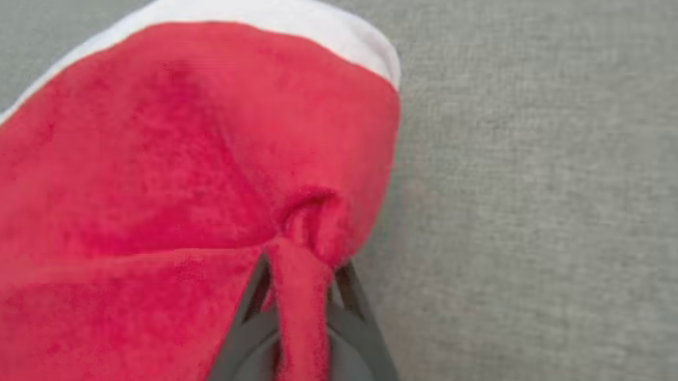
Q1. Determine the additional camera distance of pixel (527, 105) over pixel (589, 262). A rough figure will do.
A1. approximately 0.03m

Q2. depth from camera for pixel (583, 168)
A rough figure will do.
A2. approximately 0.14m

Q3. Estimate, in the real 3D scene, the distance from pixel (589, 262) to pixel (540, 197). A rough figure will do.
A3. approximately 0.02m

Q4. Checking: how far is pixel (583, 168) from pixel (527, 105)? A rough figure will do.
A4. approximately 0.03m

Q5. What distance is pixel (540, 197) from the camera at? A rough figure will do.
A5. approximately 0.14m

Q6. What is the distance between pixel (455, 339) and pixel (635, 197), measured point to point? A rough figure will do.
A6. approximately 0.06m

